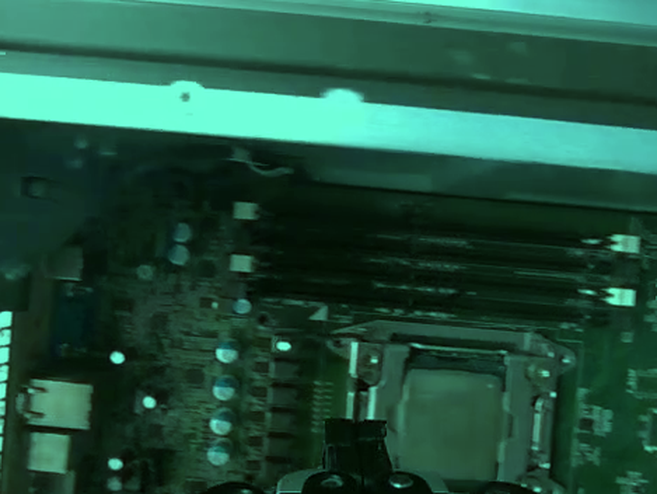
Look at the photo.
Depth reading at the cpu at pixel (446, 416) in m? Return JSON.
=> {"answer_m": 0.227}
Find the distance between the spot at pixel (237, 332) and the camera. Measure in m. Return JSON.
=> {"answer_m": 0.230}
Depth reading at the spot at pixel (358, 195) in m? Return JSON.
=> {"answer_m": 0.230}
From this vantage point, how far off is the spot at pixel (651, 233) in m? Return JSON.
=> {"answer_m": 0.233}
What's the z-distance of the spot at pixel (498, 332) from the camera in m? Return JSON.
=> {"answer_m": 0.231}
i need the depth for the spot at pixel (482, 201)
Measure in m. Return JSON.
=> {"answer_m": 0.230}
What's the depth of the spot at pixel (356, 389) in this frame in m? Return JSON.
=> {"answer_m": 0.228}
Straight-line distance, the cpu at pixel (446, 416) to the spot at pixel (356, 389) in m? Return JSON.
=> {"answer_m": 0.037}
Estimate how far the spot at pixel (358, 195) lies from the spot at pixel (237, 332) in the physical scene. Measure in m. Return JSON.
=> {"answer_m": 0.075}
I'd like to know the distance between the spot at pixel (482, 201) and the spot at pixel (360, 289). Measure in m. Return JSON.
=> {"answer_m": 0.062}
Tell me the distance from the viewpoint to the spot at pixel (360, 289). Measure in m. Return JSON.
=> {"answer_m": 0.230}
